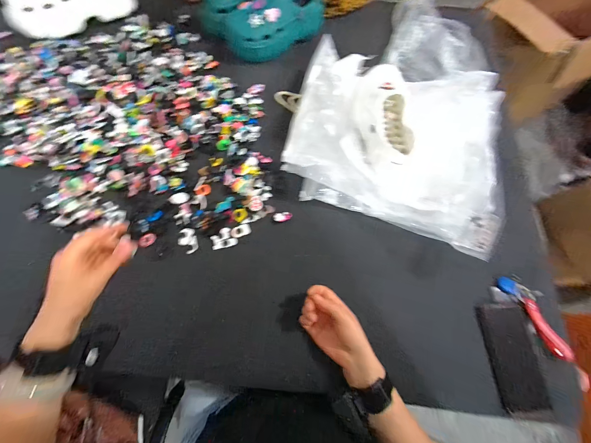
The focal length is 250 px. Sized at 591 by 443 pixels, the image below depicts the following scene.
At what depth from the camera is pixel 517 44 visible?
146.3 centimetres

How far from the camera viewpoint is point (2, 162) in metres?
0.503

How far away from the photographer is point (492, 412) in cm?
40.3

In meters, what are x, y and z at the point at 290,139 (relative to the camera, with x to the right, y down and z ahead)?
(-0.010, -0.156, 0.479)

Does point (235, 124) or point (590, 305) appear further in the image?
point (590, 305)

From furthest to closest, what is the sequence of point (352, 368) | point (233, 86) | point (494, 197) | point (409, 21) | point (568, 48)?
point (568, 48)
point (409, 21)
point (233, 86)
point (494, 197)
point (352, 368)

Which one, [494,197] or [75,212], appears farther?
[75,212]

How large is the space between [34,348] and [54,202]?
317mm

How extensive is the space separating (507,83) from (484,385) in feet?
5.956

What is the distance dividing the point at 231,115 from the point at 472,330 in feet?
2.108

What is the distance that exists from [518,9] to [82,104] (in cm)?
155.7

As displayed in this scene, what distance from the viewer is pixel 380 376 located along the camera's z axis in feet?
1.205

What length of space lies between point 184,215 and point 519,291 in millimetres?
625

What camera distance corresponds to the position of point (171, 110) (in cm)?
55.5

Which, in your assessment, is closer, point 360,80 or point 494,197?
point 494,197

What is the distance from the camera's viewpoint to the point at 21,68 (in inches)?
21.50

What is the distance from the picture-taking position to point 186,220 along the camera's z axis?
1.588ft

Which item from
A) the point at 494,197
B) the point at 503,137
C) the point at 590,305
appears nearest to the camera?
the point at 494,197

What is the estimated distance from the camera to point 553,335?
0.419 m

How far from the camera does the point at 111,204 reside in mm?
502

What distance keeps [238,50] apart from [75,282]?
58.8 centimetres

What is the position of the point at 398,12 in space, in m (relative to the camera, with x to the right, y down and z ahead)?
(0.276, -0.557, 0.669)

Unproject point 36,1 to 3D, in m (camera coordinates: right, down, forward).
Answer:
(-0.597, -0.506, 0.578)
